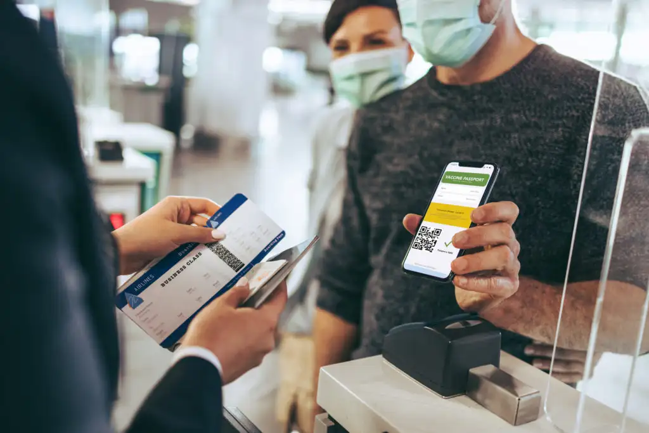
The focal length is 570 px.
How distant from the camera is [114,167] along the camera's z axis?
2270mm

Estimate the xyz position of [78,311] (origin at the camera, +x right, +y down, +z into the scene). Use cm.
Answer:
(-18, 7, 41)

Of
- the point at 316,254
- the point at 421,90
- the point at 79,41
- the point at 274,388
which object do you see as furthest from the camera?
the point at 79,41

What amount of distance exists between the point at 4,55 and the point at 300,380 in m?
1.05

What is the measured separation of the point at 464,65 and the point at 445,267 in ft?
1.37

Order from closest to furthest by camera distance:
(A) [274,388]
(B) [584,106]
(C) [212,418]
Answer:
(C) [212,418] < (B) [584,106] < (A) [274,388]

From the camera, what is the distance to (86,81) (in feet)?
14.7

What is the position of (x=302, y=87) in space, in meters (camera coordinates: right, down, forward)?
(-0.65, -3.73, 16.47)

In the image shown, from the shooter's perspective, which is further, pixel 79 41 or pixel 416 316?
pixel 79 41

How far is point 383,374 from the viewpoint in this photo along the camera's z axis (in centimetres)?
80

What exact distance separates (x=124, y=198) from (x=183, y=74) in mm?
7086

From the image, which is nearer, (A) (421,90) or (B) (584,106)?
(B) (584,106)

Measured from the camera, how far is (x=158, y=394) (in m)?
0.51

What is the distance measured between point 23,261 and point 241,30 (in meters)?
7.85

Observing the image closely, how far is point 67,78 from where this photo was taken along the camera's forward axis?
17.4 inches

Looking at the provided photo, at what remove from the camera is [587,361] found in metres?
0.71

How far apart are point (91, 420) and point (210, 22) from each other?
8.39m

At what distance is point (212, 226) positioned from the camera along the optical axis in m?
0.83

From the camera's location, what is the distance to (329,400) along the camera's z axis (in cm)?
78

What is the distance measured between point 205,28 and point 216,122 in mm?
1393

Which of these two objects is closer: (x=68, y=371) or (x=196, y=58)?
(x=68, y=371)

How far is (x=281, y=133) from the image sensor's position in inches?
425

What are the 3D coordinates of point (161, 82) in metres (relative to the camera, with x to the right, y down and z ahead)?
(-2.49, -2.04, 8.73)
